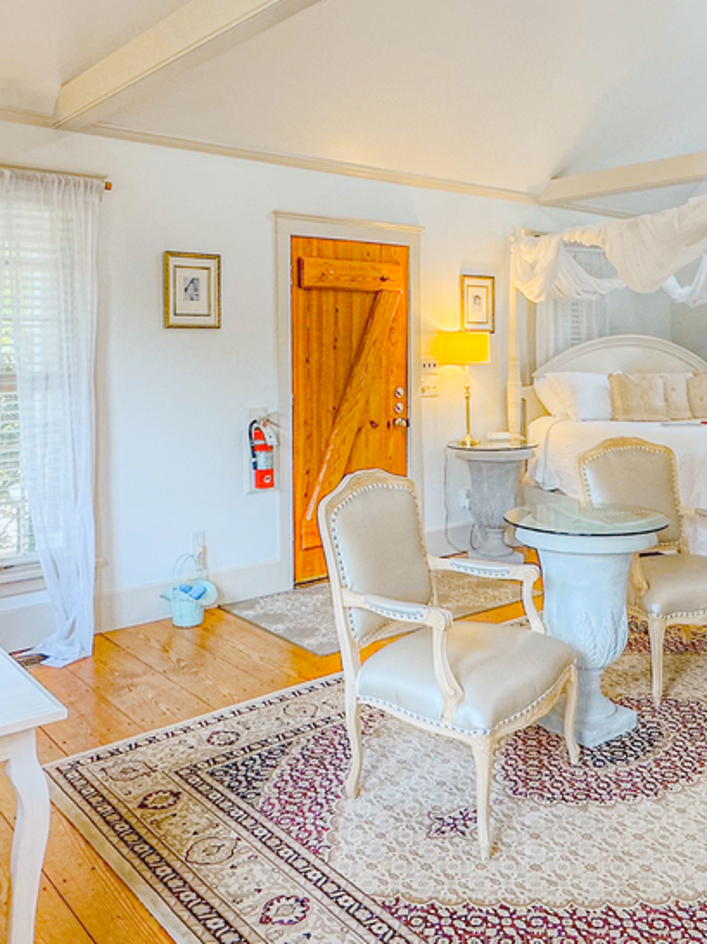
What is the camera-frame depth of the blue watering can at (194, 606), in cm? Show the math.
Edges: (164, 598), (217, 598)
Actual span across the line of sight ~ 26.9 cm
Span in pixels = 217 - 164 = 53 px
Focal length ~ 860 px
Distance = focal length * actual span / span in pixels = 860 * 26.9 / 53 = 436.5 cm
